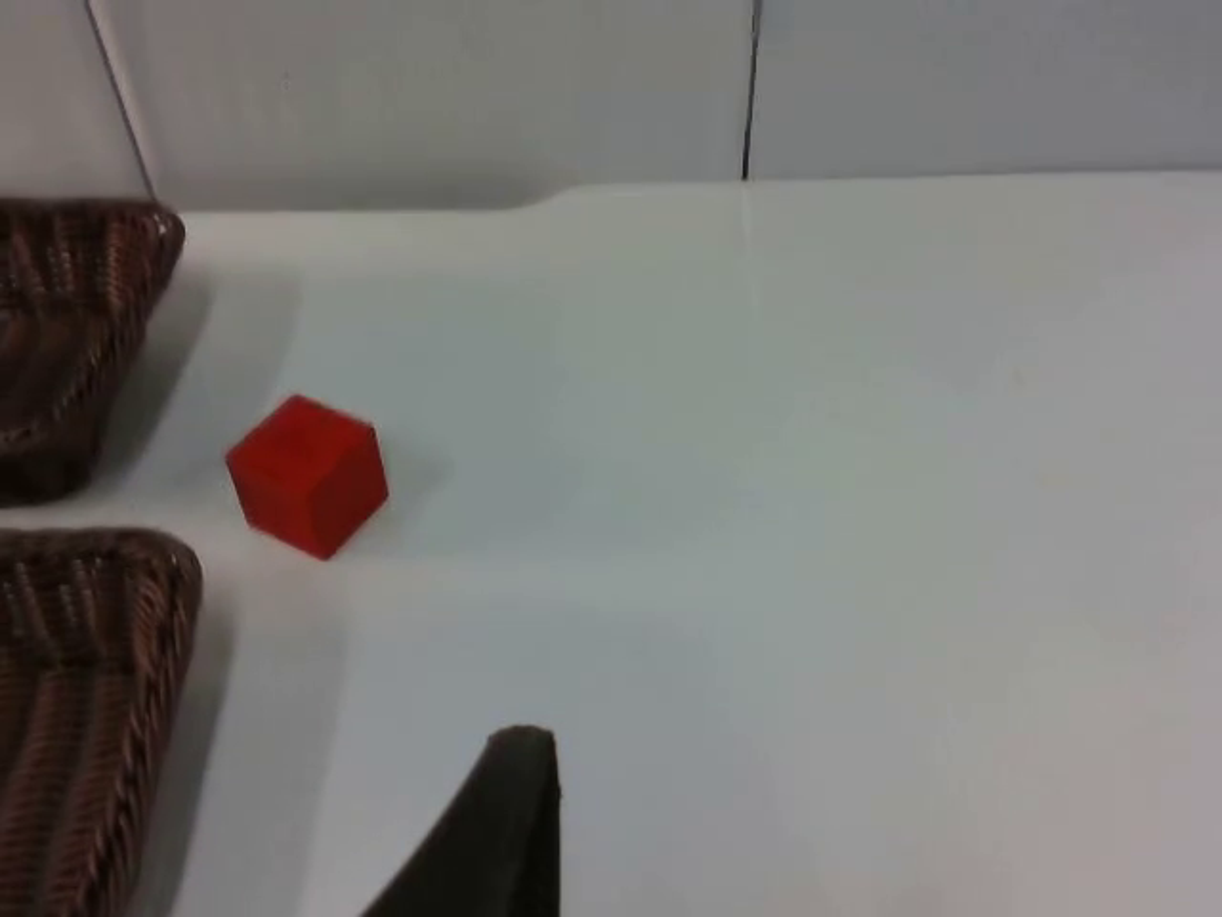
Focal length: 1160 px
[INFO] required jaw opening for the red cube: 6.7 cm.
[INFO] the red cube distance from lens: 52.9 cm.
